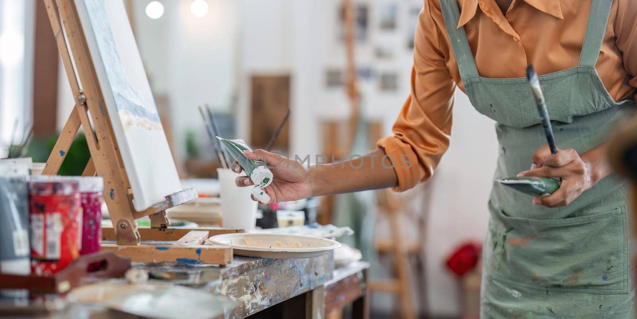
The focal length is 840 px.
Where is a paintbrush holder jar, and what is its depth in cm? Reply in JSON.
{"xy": [235, 202], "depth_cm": 171.7}
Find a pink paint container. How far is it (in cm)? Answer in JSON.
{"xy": [90, 213], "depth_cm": 120.5}
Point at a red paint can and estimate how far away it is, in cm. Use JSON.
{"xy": [54, 223], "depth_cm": 115.8}
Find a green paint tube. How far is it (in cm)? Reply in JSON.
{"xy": [532, 185], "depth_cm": 131.2}
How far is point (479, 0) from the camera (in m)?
1.581
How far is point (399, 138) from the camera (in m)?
1.773
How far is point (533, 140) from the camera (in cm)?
160.7
